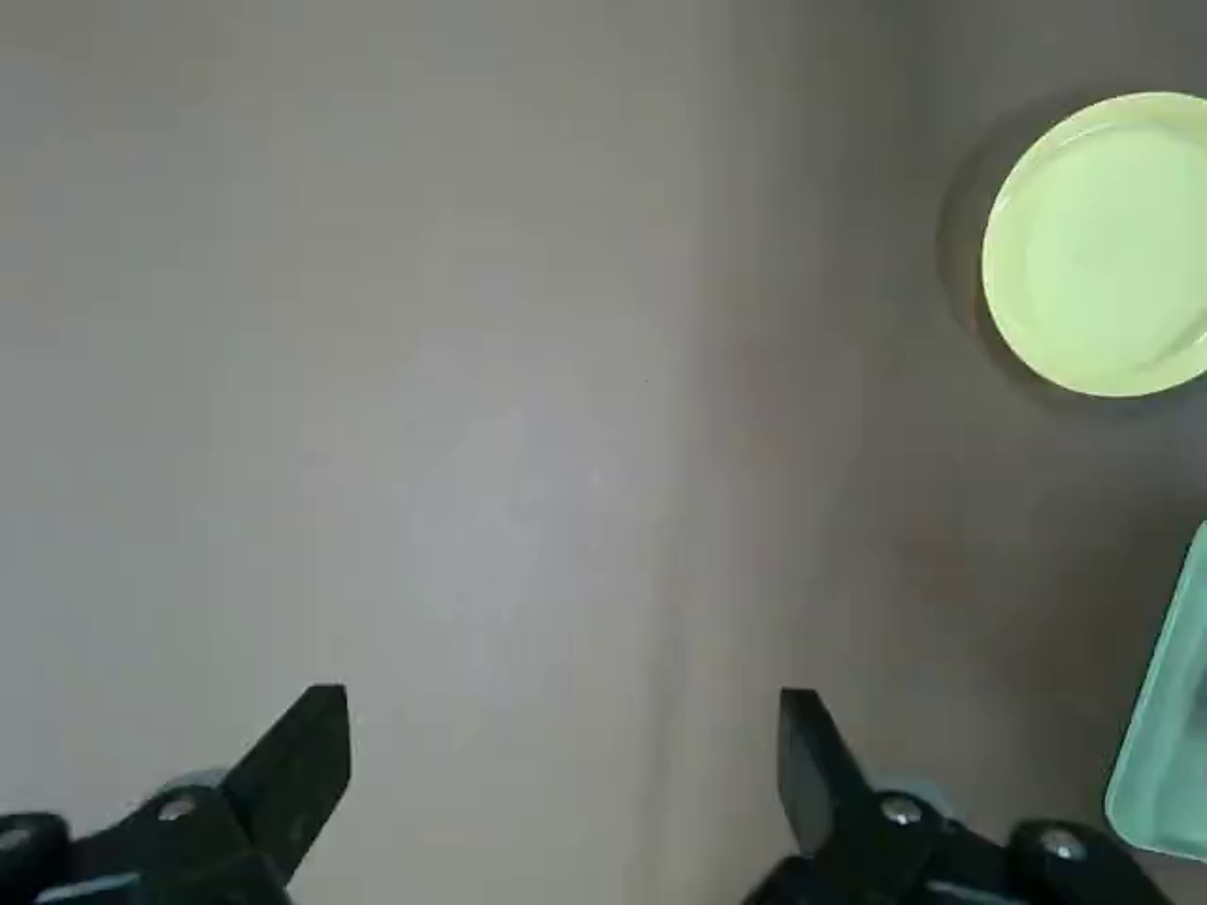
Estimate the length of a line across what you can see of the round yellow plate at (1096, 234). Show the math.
True span: about 18.0 cm
Opposite edges: (1093, 104), (1093, 394)
Span in pixels = 394 - 104 = 290 px
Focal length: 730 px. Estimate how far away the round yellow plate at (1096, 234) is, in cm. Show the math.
Distance = focal length * true span / span in pixels = 730 * 18.0 / 290 = 45.3 cm
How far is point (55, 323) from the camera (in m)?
0.53
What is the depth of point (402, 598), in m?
0.55
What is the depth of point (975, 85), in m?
0.46
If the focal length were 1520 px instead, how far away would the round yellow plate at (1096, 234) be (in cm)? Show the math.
Distance = focal length * true span / span in pixels = 1520 * 18.0 / 290 = 94.3 cm
